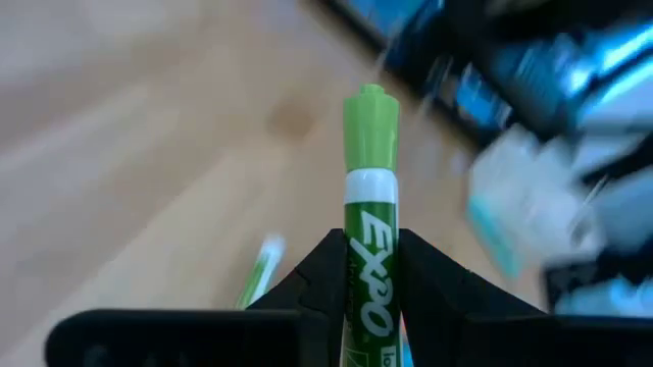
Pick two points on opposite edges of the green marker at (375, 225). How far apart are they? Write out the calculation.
True span ≈ 1.6 cm
Opposite edges: (345, 226), (397, 225)
Span in the image = √((397 − 345)² + (226 − 225)²) = 52 px
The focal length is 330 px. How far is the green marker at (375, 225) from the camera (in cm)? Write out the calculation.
Distance = focal length × true span / span in the image = 330 × 1.6 / 52 = 10.2 cm
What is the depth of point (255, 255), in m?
0.27
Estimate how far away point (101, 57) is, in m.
0.28
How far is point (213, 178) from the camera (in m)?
0.28
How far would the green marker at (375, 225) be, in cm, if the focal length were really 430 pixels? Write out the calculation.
Distance = focal length × true span / span in the image = 430 × 1.6 / 52 = 13.2 cm
